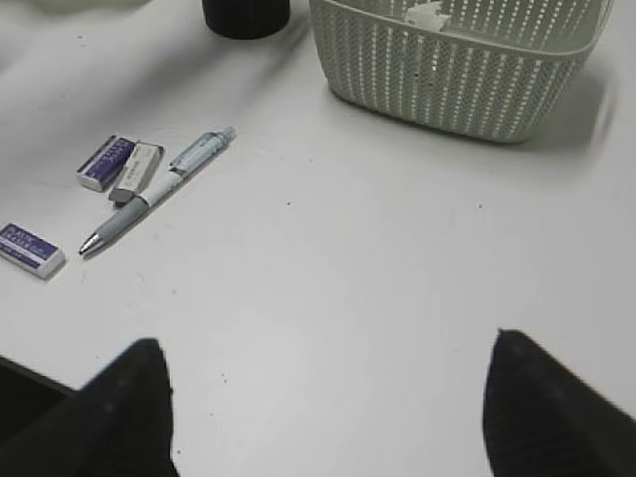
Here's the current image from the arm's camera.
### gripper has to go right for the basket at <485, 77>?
yes

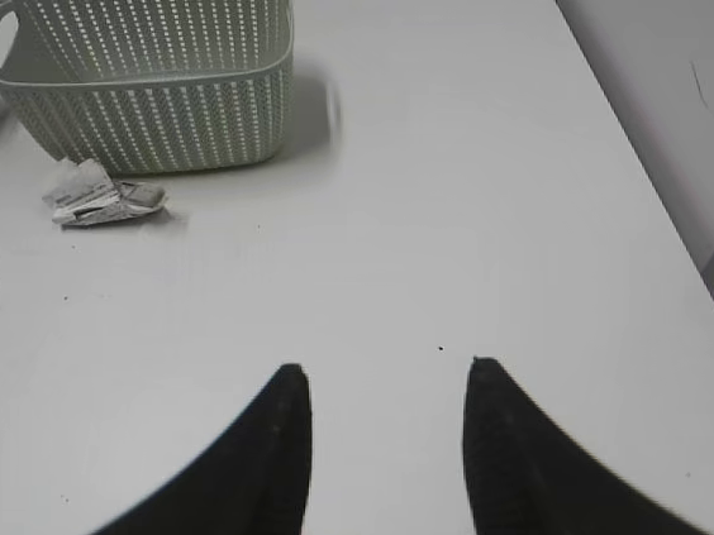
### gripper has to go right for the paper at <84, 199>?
no

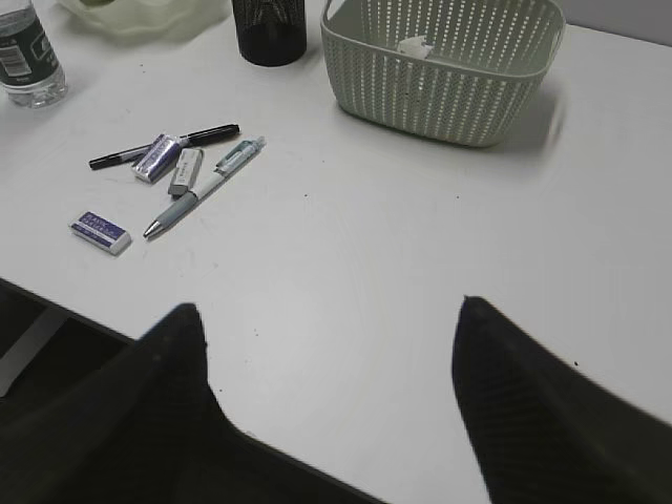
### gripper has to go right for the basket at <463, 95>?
yes

